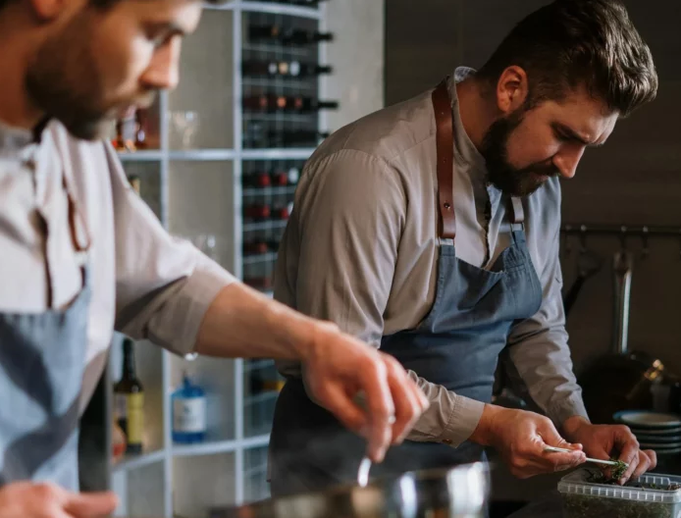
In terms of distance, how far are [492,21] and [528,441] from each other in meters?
2.46

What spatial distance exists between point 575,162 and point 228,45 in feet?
6.21

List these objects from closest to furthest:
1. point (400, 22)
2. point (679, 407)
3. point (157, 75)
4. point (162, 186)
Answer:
point (157, 75), point (679, 407), point (162, 186), point (400, 22)

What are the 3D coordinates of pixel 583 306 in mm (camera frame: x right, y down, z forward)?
(889, 174, 3922)

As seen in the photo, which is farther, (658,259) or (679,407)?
(658,259)

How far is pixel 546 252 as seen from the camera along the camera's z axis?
7.96 ft

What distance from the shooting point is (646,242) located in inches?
150

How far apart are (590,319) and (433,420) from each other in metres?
2.05

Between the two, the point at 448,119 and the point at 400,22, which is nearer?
the point at 448,119

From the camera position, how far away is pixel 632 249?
385 cm

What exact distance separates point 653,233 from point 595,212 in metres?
0.22

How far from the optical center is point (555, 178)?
2.44 meters

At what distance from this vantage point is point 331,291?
192cm

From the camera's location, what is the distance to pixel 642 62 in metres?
2.03

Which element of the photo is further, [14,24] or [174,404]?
[174,404]

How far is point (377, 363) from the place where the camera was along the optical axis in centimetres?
118

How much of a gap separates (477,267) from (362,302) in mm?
351

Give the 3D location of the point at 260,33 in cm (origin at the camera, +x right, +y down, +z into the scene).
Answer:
(-29, -83, 393)

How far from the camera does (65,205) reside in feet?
4.24

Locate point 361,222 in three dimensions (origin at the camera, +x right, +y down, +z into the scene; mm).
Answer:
(38, -66, 1927)

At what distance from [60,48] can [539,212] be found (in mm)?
1513

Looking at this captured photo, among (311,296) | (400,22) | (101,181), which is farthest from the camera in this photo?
(400,22)

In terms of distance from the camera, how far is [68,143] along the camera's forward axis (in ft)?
4.40
